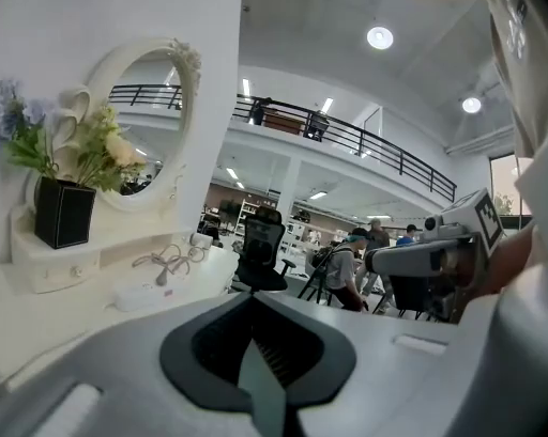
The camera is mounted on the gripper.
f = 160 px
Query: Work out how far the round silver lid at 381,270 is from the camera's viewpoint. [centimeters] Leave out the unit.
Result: No round silver lid in this image
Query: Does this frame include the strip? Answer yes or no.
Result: Yes
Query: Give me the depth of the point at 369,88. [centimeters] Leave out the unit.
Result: 337.1
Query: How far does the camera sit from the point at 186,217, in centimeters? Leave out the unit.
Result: 101.9
